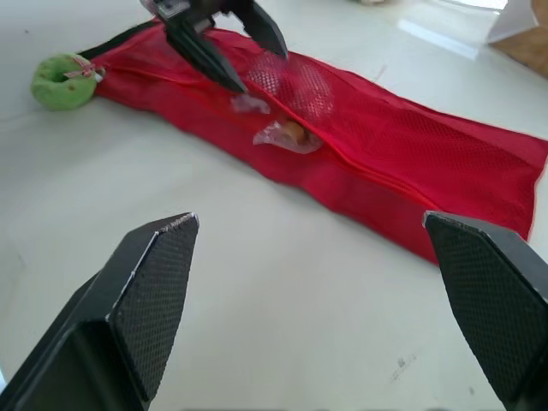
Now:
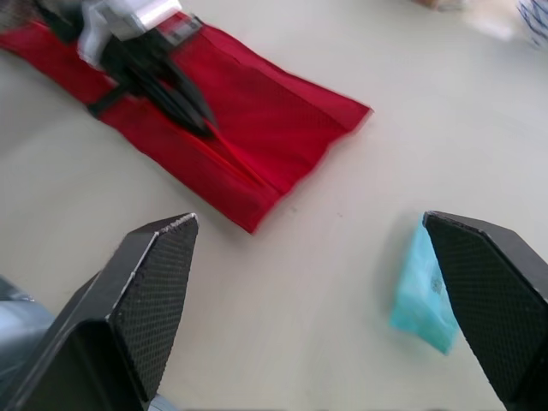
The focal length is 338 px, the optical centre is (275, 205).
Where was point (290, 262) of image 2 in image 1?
out of view
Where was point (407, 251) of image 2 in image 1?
out of view
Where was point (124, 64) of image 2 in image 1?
moved
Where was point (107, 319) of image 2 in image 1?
on the gripper
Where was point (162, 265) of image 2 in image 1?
on the gripper
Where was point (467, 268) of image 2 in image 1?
on the gripper
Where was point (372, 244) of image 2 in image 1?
out of view
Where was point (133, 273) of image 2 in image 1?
on the gripper
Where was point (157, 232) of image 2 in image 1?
on the gripper
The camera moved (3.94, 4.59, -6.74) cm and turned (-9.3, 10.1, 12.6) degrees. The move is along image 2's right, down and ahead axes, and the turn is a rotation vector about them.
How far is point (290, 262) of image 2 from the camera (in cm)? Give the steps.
Match in image 1: out of view, so can't triangulate
Depth by eye ~ 24.6 cm
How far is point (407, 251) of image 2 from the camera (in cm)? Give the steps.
Match in image 1: out of view, so can't triangulate
Depth by eye ~ 25.8 cm
